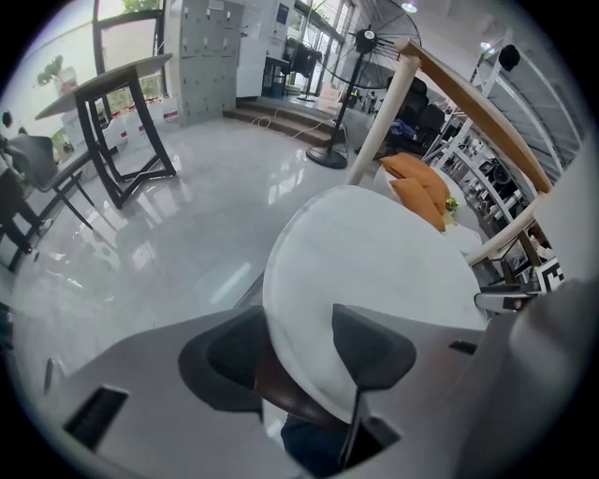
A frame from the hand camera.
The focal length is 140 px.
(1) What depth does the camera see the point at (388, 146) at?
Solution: 134.8 cm
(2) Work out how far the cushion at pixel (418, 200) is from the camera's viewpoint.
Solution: 65.1 cm
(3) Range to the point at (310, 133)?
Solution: 148.6 cm
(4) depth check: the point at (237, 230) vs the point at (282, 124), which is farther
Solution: the point at (282, 124)
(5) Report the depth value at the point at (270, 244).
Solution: 69.8 cm
